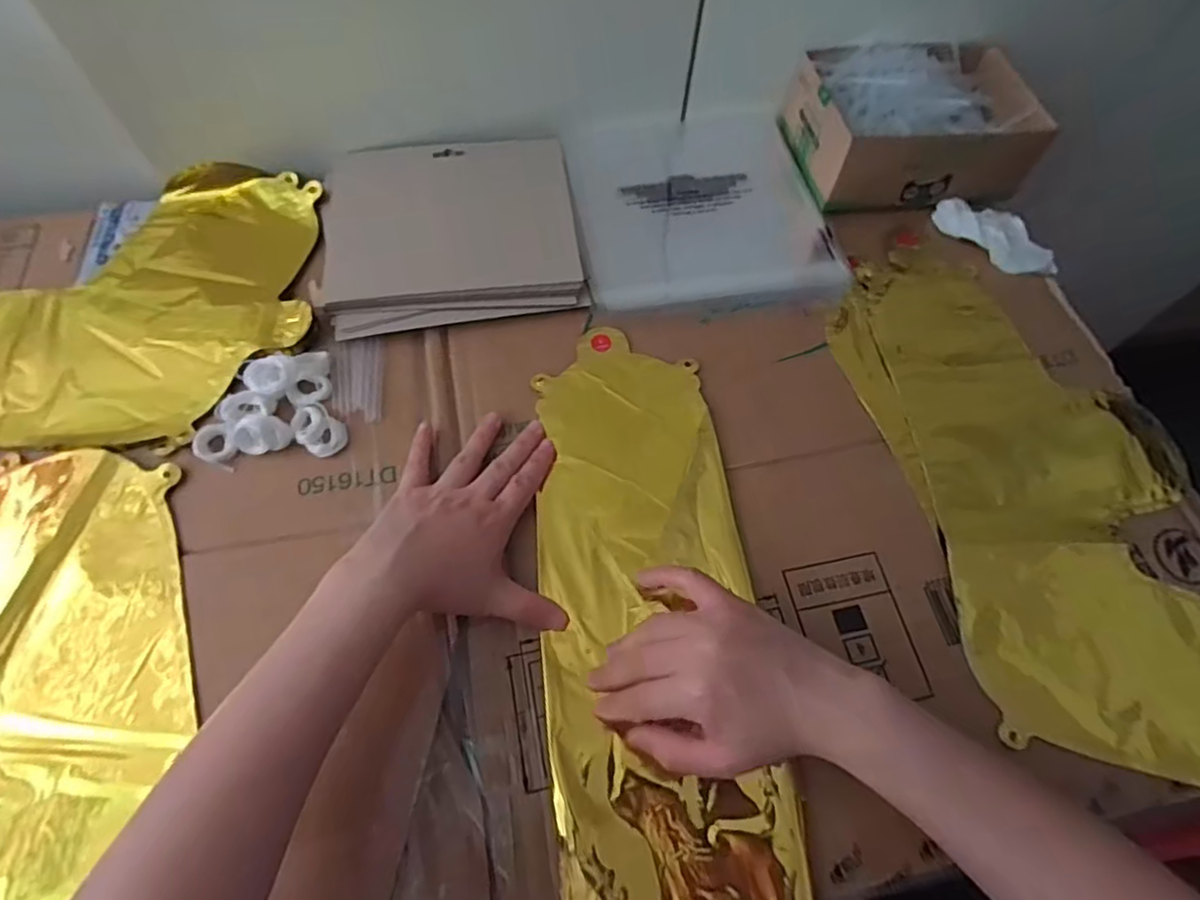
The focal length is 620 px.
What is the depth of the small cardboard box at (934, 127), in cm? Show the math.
Opposite edges: (781, 134), (1052, 118)
Real size ≈ 23.4 cm
Size in pixels = sqrt((1052 - 781)^2 + (134 - 118)^2) = 271 px
Depth = focal length * real size / size in pixels = 620 * 23.4 / 271 = 53.5 cm
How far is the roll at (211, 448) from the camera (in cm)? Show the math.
Opposite edges: (191, 449), (238, 450)
Real size ≈ 3.1 cm
Size in pixels = sqrt((238 - 191)^2 + (450 - 449)^2) = 47 px
Depth = focal length * real size / size in pixels = 620 * 3.1 / 47 = 40.9 cm
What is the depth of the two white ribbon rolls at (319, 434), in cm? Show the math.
Opposite edges: (292, 430), (347, 430)
Real size ≈ 3.8 cm
Size in pixels = 347 - 292 = 55 px
Depth = focal length * real size / size in pixels = 620 * 3.8 / 55 = 42.8 cm
